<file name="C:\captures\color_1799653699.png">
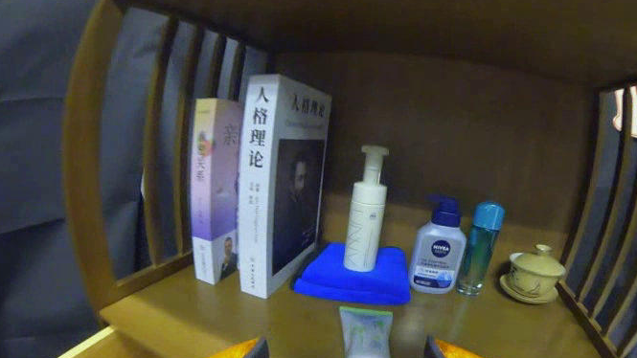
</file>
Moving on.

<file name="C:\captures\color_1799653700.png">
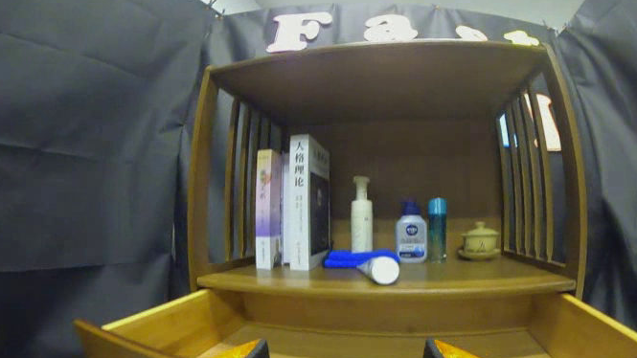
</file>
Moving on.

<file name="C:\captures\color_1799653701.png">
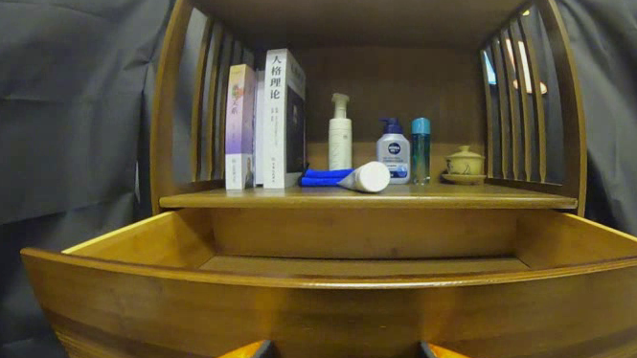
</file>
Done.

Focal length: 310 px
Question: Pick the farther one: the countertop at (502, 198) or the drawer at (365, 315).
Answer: the countertop

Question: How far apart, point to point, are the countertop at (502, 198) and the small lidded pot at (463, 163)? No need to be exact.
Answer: 24 cm

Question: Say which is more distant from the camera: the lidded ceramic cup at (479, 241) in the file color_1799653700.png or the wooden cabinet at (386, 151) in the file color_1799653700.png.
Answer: the wooden cabinet

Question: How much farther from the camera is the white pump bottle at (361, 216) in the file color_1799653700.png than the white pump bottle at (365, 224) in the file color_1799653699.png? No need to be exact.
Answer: 24 cm

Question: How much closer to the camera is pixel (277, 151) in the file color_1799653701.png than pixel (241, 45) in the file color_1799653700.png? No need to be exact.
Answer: 81 cm

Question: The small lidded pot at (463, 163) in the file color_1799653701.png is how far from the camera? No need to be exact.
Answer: 54 cm

